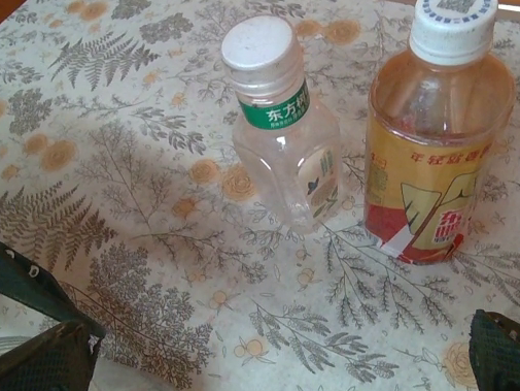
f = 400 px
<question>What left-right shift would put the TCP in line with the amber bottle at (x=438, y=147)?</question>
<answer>Right 7.0 centimeters</answer>
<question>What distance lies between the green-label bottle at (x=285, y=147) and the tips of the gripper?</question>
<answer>15.4 centimeters</answer>
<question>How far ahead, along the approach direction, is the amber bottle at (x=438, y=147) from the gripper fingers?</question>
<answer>9.5 centimeters</answer>
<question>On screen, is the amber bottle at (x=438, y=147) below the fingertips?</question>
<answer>No</answer>
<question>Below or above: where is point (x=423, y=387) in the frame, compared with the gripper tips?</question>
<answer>Below</answer>
